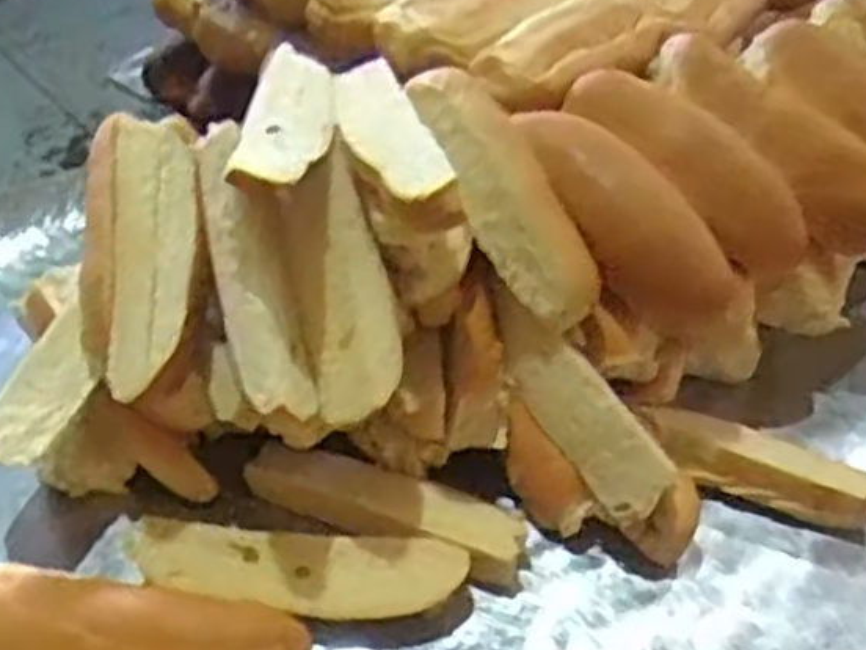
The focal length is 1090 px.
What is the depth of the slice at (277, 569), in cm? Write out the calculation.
Edge pixels: (125, 549), (467, 578)
True span ~ 16.4 cm
Span in the image = sqrt((467 - 125)**2 + (578 - 549)**2) = 343 px
Depth = focal length * true span / span in the image = 1090 * 16.4 / 343 = 52.1 cm
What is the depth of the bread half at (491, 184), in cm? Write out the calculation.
Edge pixels: (428, 72), (576, 325)
True span ~ 14.7 cm
Span in the image = sqrt((576 - 428)**2 + (325 - 72)**2) = 293 px
Depth = focal length * true span / span in the image = 1090 * 14.7 / 293 = 54.7 cm
